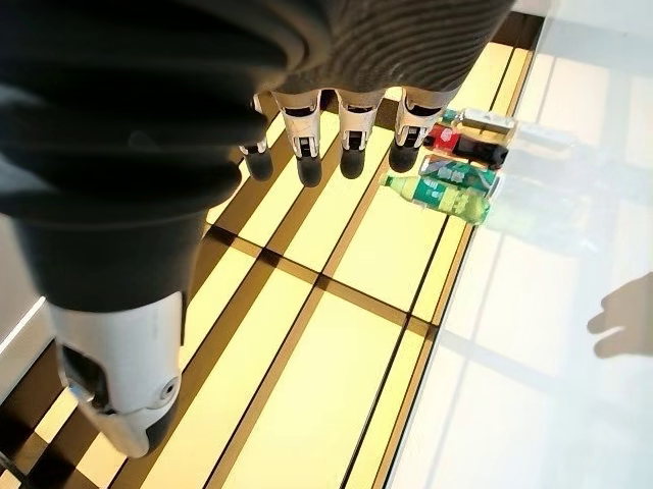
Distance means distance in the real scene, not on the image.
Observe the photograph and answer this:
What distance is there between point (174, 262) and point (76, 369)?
0.155 ft

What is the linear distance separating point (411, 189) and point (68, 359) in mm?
591

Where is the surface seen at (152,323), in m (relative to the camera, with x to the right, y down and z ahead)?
(-0.041, 0.017, 0.084)

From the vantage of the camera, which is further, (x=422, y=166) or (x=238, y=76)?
(x=422, y=166)

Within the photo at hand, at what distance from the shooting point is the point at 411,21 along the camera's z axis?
0.070 metres

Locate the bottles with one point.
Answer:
[454,176]

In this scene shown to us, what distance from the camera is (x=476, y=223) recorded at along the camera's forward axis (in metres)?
0.569

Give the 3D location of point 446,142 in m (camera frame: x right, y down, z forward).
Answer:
(0.263, -0.229, 0.627)

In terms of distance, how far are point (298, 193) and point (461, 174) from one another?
42.3 centimetres

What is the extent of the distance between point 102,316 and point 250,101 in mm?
56

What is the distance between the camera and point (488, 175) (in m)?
0.571

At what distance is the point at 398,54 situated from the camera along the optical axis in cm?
7.8

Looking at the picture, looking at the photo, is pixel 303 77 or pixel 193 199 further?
pixel 303 77

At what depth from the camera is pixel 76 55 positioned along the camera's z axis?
0.045 metres

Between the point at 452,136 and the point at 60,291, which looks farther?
the point at 452,136

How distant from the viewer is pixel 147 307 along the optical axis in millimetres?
79

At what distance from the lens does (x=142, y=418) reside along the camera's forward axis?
0.095 metres

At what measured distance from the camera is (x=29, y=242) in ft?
0.193
